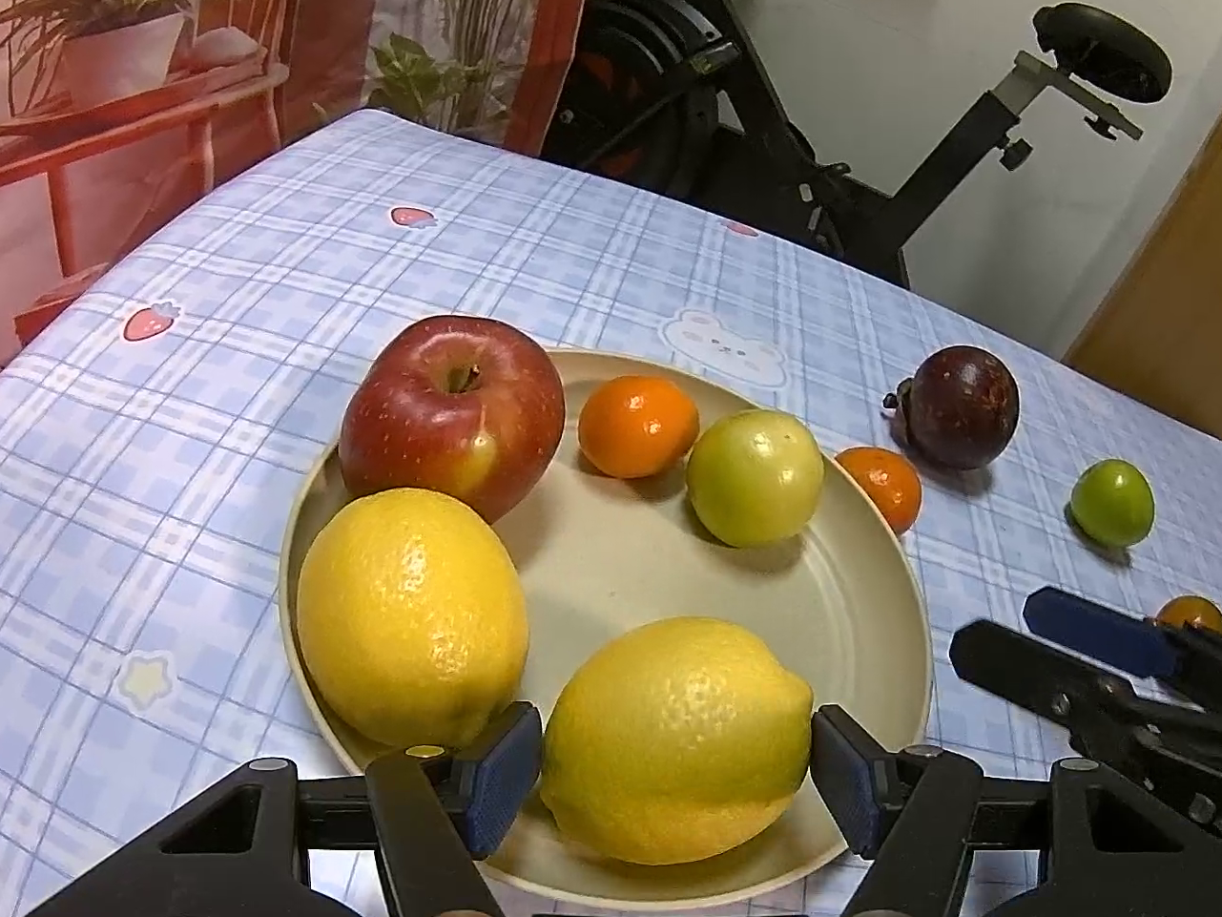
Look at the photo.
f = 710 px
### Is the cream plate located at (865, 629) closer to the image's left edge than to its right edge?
No.

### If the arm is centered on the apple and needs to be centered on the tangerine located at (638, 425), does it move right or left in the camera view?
Right.

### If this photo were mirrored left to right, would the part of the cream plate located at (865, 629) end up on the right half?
No.

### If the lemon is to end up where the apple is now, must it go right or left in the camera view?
Left.

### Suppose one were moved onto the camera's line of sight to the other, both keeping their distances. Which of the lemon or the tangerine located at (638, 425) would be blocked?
The tangerine.

